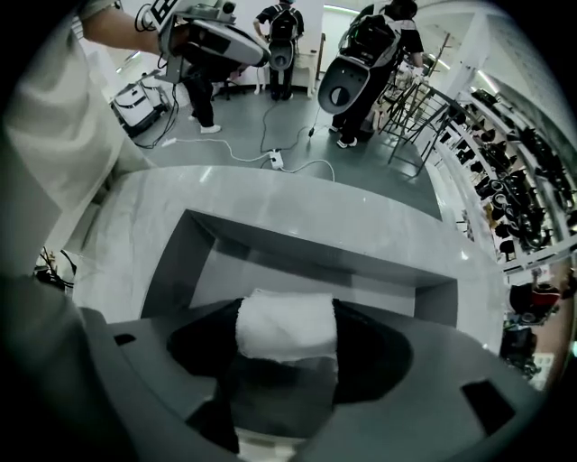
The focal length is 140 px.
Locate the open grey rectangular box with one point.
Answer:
[343, 256]

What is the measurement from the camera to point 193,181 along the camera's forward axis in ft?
0.505

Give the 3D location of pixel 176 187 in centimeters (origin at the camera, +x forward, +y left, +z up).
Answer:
(15.1, 15.2, 6.4)

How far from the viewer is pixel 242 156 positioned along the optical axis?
116.3 cm

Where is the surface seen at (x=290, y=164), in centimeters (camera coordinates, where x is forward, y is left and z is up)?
(113.0, -2.8, 61.7)

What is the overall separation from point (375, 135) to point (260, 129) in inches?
58.30

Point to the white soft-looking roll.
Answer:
(287, 326)

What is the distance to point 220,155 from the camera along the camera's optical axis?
1.178 m

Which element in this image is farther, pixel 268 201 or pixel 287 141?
pixel 287 141

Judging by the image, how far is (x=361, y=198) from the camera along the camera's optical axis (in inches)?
5.96

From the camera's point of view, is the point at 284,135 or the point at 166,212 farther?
the point at 284,135

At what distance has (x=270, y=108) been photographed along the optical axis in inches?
59.24

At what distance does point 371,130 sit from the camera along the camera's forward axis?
3.720 ft

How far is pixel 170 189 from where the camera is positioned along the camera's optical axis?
0.149 metres

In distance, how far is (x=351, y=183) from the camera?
3.538 feet

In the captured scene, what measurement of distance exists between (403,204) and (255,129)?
1732 mm

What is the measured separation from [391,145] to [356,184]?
1094 millimetres

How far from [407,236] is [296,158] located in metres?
1.241

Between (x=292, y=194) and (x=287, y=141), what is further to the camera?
(x=287, y=141)
